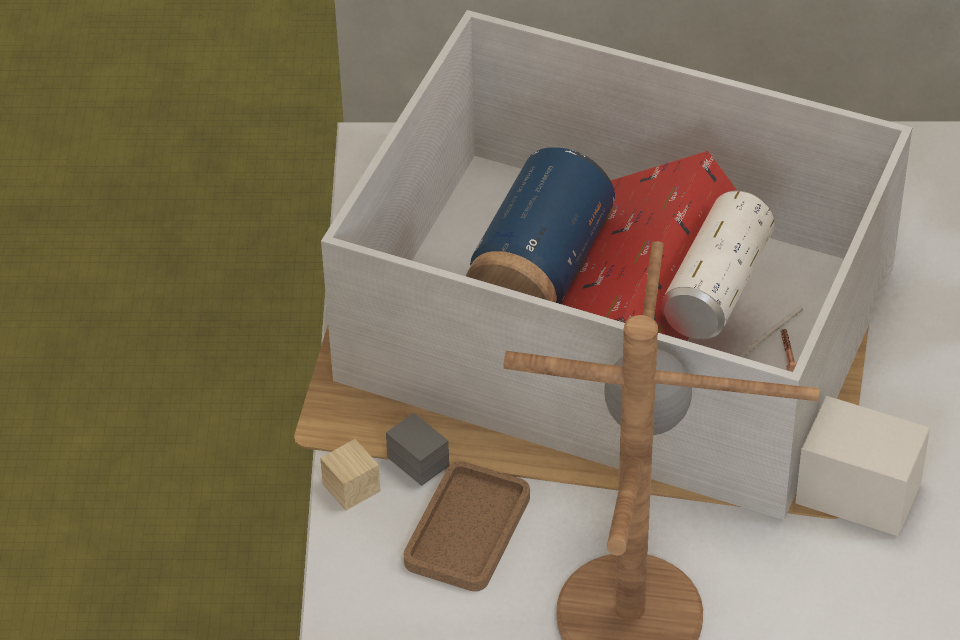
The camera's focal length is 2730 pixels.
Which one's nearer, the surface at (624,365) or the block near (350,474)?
the surface at (624,365)
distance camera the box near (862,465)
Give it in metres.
2.14 meters
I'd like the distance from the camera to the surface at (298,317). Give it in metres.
3.61 meters
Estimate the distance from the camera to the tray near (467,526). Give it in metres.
2.20 meters
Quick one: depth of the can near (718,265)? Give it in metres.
2.15 meters
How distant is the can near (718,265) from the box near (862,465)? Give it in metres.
0.19 meters
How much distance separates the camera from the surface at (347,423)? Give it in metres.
2.27 meters
